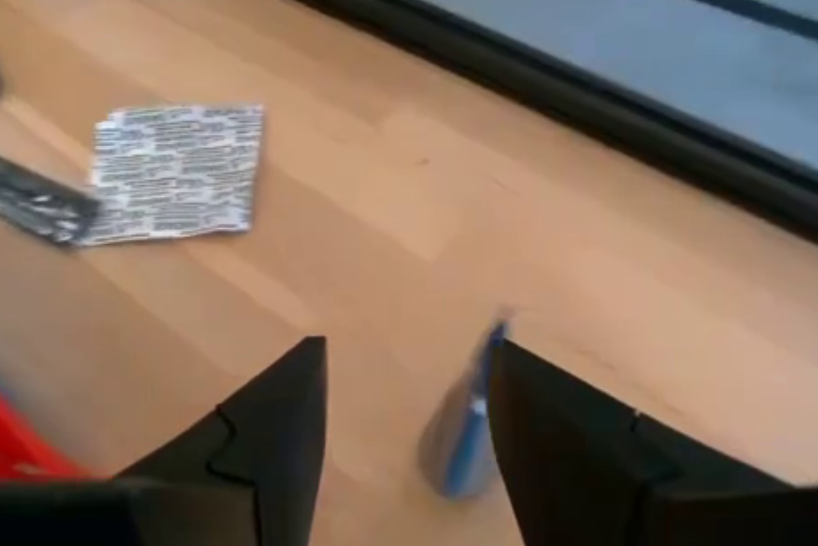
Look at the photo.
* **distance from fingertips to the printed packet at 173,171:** 222mm
